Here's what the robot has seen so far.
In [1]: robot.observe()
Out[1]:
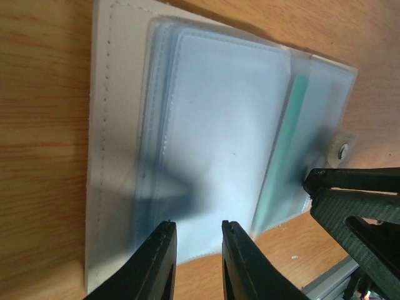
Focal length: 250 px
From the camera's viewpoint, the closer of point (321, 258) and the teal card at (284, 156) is the teal card at (284, 156).
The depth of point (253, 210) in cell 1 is 12.9 cm.
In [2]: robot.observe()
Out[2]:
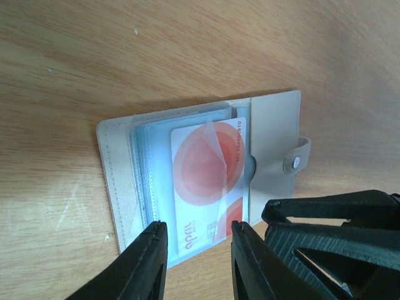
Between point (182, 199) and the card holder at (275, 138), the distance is 9.2 cm.
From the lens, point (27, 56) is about 9.8 cm away.
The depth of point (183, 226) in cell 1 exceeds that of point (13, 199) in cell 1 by 3.1 cm.
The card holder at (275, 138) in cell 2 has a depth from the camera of 19.3 cm.
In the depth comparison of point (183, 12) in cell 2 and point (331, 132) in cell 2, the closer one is point (183, 12) in cell 2.
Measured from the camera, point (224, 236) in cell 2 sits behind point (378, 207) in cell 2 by 3.5 cm.
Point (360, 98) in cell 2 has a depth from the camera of 26.2 cm.
